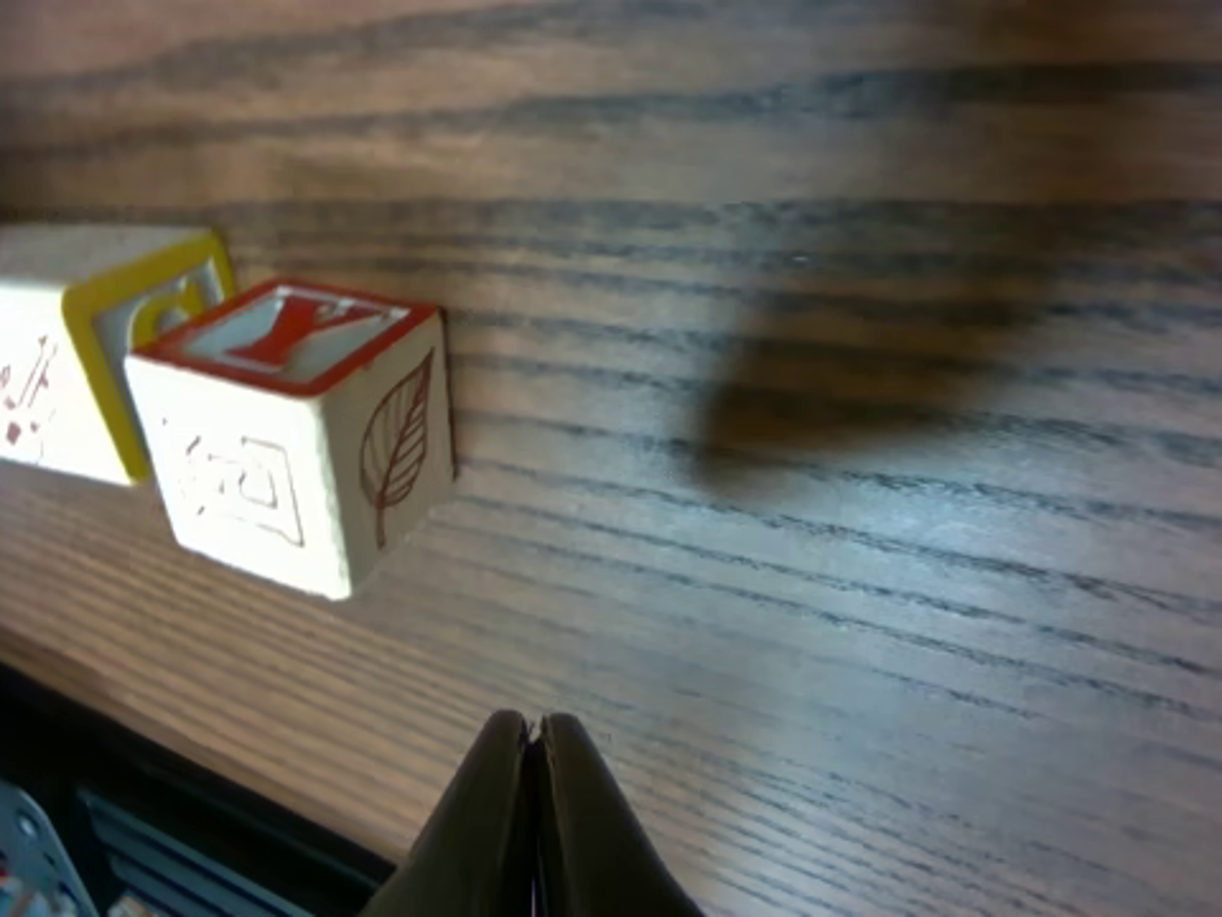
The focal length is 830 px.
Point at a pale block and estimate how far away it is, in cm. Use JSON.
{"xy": [291, 390], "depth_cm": 9.5}
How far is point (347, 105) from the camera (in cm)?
10.5
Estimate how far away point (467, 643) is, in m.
0.150
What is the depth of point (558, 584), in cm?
13.2
